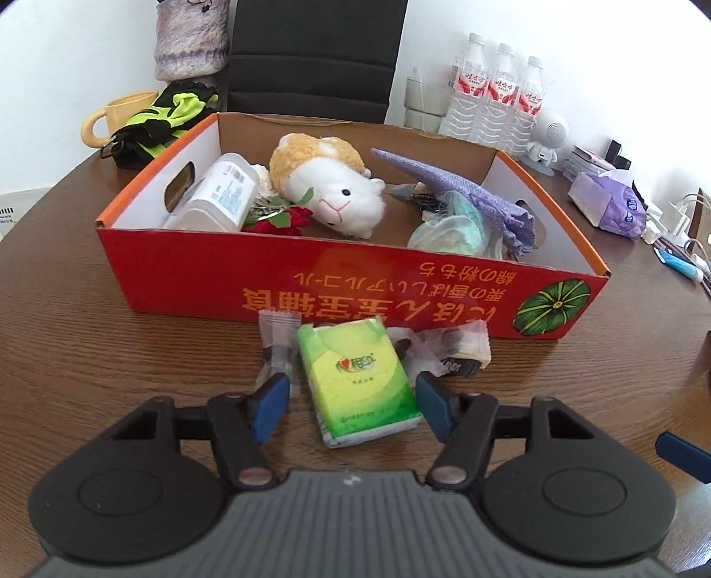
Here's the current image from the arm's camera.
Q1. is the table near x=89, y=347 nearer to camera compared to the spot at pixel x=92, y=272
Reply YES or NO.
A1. YES

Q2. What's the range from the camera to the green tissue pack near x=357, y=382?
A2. 161 millimetres

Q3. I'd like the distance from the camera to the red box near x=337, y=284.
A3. 174 millimetres

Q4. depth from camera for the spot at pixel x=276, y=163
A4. 266 millimetres

